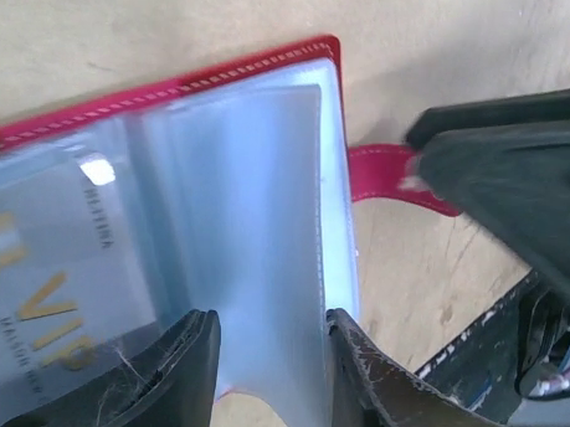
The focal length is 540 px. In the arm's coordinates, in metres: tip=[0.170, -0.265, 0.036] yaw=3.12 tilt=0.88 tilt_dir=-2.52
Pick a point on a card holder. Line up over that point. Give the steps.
Card holder: pixel (135, 103)
Going straight down, the gripper lands at: (235, 303)
Gap right in the picture ~ -0.022 m
Gap up in the picture ~ 0.059 m
Picture right, in the arm's axes = (cos(yaw), sin(yaw)) = (cos(3.12), sin(3.12)) = (-1.000, 0.022)
Picture up, in the arm's axes = (-sin(yaw), cos(yaw)) = (-0.022, -1.000)
Move = gap right * picture right + gap up * picture up = -0.022 * (-1.000, 0.022) + 0.059 * (-0.022, -1.000) = (0.021, -0.059) m
New position = tip + move = (0.170, -0.265) + (0.021, -0.059) = (0.191, -0.324) m
Length of the move = sqrt(0.021**2 + (-0.059)**2) = 0.063 m
Lined up before the move (within 0.02 m)? 0.063 >= 0.02, so no
